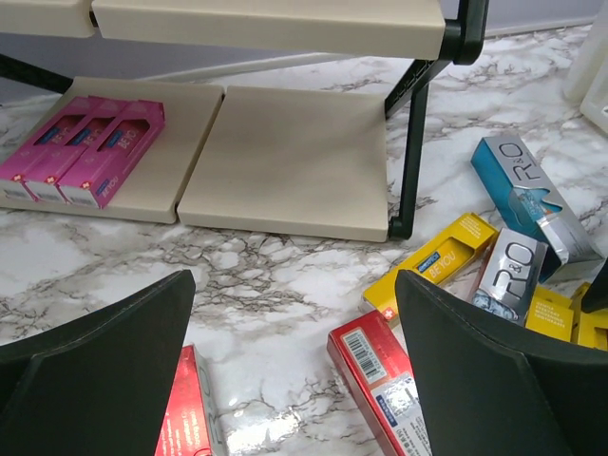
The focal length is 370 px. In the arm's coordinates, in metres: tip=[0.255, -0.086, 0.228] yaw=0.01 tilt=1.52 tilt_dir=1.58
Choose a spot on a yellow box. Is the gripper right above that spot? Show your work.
Yellow box: at (463, 241)
Spot straight below the gripper: (299, 403)
Error right in the image ≈ 0.165 m
Error up in the image ≈ 0.144 m
Image right, in the arm's axes = (cos(yaw), sin(yaw)) = (cos(0.01), sin(0.01)) = (1.000, 0.010)
Image up, in the arm's axes = (-sin(yaw), cos(yaw)) = (-0.010, 1.000)
Move = error right × image right + error up × image up = 0.165 × (1.000, 0.010) + 0.144 × (-0.010, 1.000) = (0.164, 0.146) m
Goal = tip + move = (0.255, -0.086) + (0.164, 0.146) = (0.419, 0.060) m
Length of the move = √(0.164² + 0.146²) = 0.220 m
Lined up (within 0.02 m)? 0.220 ≥ 0.02, so no
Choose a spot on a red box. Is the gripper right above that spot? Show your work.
Red box: at (372, 363)
Spot straight below the gripper: (299, 403)
Error right in the image ≈ 0.060 m
Error up in the image ≈ 0.021 m
Image right, in the arm's axes = (cos(yaw), sin(yaw)) = (cos(0.01), sin(0.01)) = (1.000, 0.010)
Image up, in the arm's axes = (-sin(yaw), cos(yaw)) = (-0.010, 1.000)
Move = error right × image right + error up × image up = 0.060 × (1.000, 0.010) + 0.021 × (-0.010, 1.000) = (0.060, 0.022) m
Goal = tip + move = (0.255, -0.086) + (0.060, 0.022) = (0.315, -0.064) m
Length of the move = √(0.060² + 0.022²) = 0.064 m
Lined up (within 0.02 m)? 0.064 ≥ 0.02, so no
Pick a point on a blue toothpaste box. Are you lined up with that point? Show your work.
Blue toothpaste box: at (530, 204)
Spot straight below the gripper: (299, 403)
Error right in the image ≈ 0.251 m
Error up in the image ≈ 0.191 m
Image right, in the arm's axes = (cos(yaw), sin(yaw)) = (cos(0.01), sin(0.01)) = (1.000, 0.010)
Image up, in the arm's axes = (-sin(yaw), cos(yaw)) = (-0.010, 1.000)
Move = error right × image right + error up × image up = 0.251 × (1.000, 0.010) + 0.191 × (-0.010, 1.000) = (0.249, 0.194) m
Goal = tip + move = (0.255, -0.086) + (0.249, 0.194) = (0.504, 0.108) m
Length of the move = √(0.249² + 0.194²) = 0.316 m
Lined up (within 0.02 m)? 0.316 ≥ 0.02, so no
